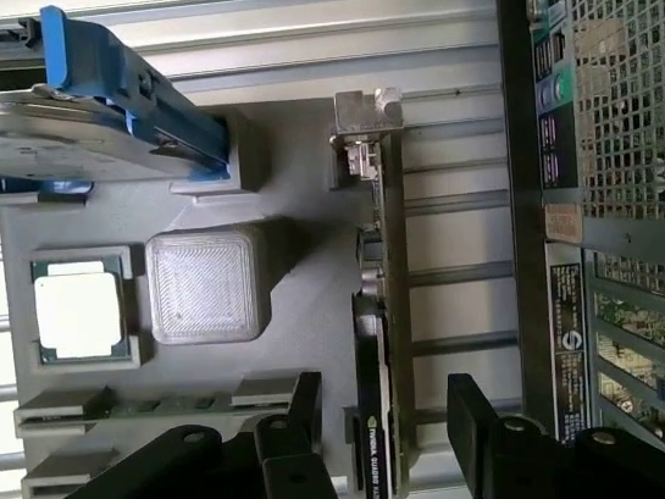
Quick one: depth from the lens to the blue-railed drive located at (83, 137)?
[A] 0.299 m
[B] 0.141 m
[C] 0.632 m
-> [B] 0.141 m
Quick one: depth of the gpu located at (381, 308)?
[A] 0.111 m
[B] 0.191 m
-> [B] 0.191 m
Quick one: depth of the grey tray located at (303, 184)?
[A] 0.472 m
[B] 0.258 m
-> [B] 0.258 m
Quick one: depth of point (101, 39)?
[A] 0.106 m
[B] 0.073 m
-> [A] 0.106 m
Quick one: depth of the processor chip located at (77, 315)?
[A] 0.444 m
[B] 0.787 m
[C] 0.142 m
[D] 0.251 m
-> [D] 0.251 m
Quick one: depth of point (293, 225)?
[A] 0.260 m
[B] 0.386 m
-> [A] 0.260 m
